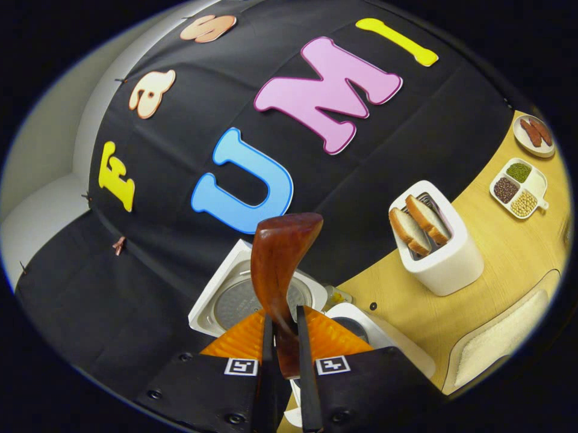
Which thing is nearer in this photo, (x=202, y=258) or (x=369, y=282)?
(x=369, y=282)

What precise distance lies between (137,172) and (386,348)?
0.934 m

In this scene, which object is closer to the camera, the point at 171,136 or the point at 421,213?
the point at 421,213

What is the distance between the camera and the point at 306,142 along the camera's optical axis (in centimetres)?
51.0

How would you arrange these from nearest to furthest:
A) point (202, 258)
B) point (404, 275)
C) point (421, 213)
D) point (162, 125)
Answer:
point (421, 213), point (404, 275), point (162, 125), point (202, 258)

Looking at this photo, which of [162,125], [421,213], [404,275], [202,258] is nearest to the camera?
[421,213]

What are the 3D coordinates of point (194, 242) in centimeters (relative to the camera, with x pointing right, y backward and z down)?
(-37.8, -71.1, 11.6)

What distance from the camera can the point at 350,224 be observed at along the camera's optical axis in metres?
0.612

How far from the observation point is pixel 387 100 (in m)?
0.394

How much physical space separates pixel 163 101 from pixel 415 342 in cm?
110.6

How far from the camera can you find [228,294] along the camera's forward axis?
1.022ft

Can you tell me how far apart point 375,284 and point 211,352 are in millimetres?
559

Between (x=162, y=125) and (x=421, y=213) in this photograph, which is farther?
(x=162, y=125)

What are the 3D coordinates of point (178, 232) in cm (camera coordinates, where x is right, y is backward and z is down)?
(-45.2, -70.3, 7.2)

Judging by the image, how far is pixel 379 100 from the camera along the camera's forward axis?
398 mm

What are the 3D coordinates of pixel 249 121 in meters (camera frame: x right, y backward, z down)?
(-0.113, -0.500, -0.317)

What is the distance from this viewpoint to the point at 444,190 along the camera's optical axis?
0.479 m

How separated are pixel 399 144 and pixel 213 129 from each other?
56.3 centimetres

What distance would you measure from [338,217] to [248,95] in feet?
1.680

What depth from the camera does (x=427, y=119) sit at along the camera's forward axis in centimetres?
38.6

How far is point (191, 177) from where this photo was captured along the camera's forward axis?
2.009 ft

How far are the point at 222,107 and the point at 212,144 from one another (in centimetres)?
14.1

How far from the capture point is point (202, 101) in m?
0.480
